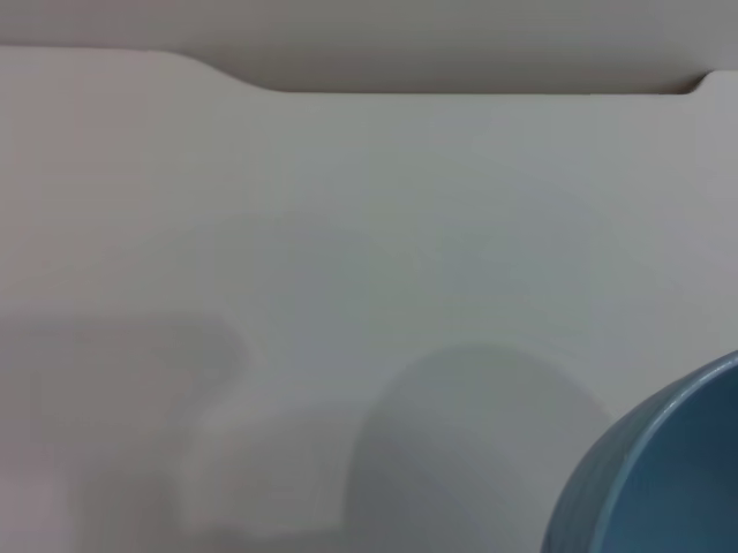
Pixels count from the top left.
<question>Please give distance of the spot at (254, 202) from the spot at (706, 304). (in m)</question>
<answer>Approx. 0.245 metres.</answer>
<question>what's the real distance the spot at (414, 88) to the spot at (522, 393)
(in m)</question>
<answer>Approx. 0.200 metres.</answer>
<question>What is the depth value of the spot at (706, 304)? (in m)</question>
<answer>Approx. 0.379 metres.</answer>
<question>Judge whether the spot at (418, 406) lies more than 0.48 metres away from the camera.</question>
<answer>No.</answer>
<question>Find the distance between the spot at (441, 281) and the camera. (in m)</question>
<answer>Approx. 0.337 metres.</answer>
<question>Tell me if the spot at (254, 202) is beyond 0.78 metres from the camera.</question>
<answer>No.</answer>
